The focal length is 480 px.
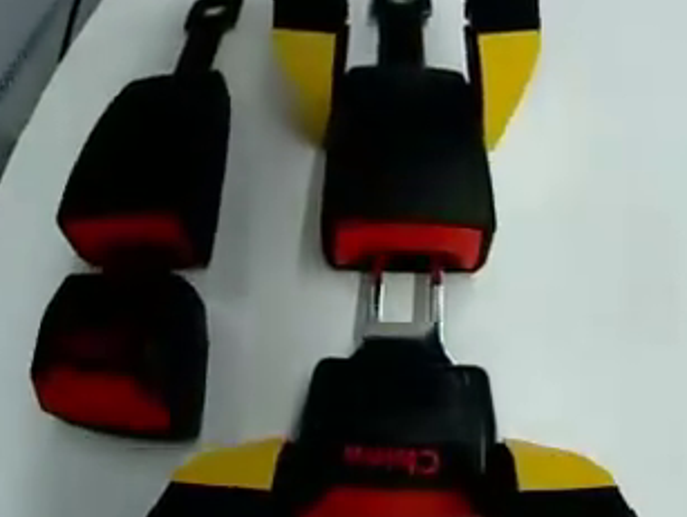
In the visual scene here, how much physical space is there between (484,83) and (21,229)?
0.201 m

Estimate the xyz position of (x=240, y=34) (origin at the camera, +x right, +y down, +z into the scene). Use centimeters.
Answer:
(-5.4, -11.1, 21.6)

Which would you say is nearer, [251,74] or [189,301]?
[189,301]

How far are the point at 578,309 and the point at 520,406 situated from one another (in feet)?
0.134

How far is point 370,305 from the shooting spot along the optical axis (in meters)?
0.153

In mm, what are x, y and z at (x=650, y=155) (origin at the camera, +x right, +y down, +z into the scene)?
(137, -44, 177)

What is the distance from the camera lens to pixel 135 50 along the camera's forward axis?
0.218 meters

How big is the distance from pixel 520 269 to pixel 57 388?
0.158 m

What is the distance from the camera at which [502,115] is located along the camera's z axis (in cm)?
15.9

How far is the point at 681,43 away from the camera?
209 mm

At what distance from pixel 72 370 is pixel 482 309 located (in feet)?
0.431

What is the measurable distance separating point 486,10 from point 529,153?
2.60 inches

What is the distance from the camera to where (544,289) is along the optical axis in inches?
6.14

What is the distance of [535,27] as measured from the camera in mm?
137

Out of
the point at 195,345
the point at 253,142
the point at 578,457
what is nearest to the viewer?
the point at 578,457

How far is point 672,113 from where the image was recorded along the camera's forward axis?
18.7 centimetres

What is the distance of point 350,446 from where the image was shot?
0.360 ft

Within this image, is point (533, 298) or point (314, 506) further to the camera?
point (533, 298)

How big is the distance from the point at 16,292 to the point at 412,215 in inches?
6.39

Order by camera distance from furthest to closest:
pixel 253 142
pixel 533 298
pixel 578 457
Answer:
pixel 253 142 > pixel 533 298 > pixel 578 457

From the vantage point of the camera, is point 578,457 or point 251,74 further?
point 251,74

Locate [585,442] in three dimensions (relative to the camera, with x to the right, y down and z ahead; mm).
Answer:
(78, 62, 134)

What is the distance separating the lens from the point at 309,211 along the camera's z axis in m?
0.173
